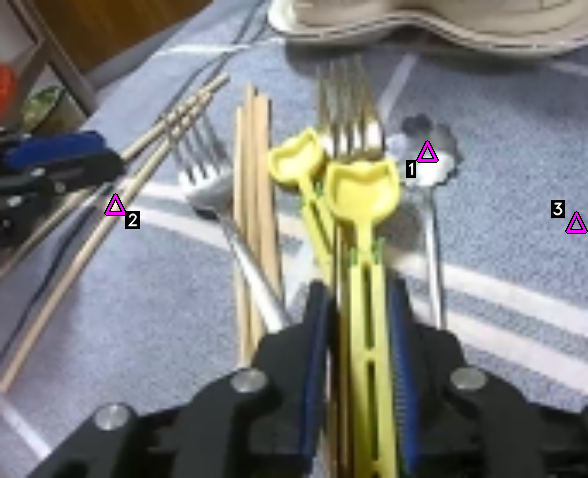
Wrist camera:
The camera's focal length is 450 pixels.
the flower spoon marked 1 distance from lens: 16.0 cm
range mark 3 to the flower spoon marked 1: 6.2 cm
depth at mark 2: 21.6 cm
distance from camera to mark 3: 12.2 cm
